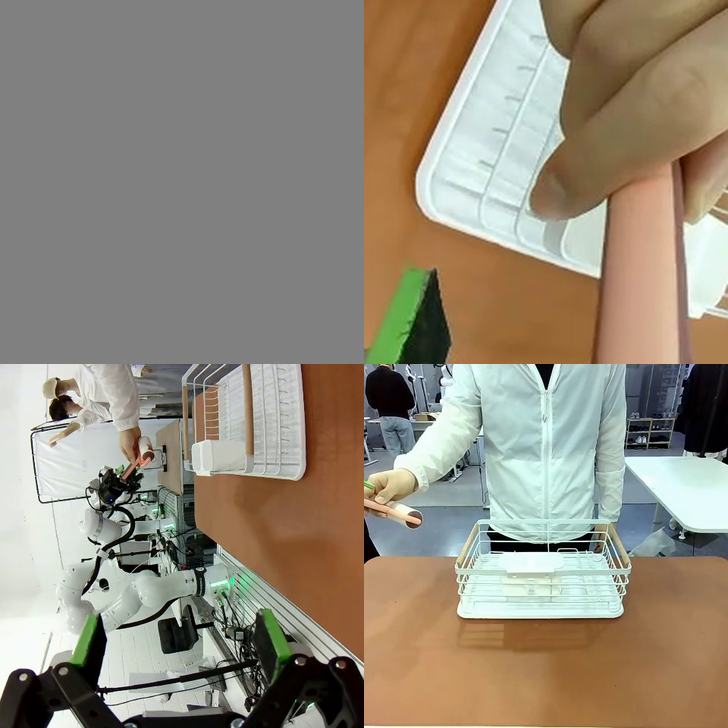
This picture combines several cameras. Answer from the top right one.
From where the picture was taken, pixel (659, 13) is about 15.2 cm away.
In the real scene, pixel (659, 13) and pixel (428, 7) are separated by 30.6 cm, point to point.
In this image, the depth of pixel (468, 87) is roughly 45.6 cm.
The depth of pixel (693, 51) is 14.2 cm.
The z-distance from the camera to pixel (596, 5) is 16.8 cm.
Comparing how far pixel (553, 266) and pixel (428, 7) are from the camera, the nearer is pixel (428, 7).
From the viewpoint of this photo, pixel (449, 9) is 43.9 cm away.
